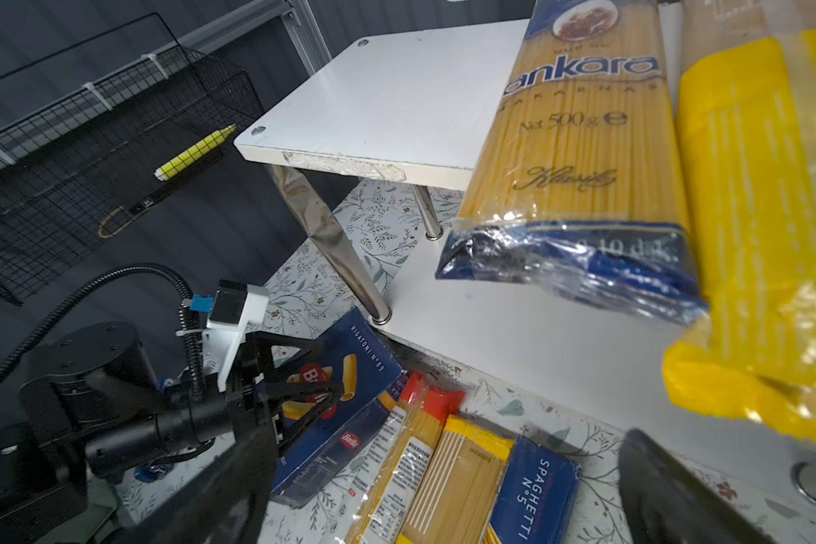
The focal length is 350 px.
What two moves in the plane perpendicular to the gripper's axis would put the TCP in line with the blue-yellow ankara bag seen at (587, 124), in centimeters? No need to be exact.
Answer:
right 6 cm, up 7 cm
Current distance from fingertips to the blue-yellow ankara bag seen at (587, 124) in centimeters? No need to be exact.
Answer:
13 cm
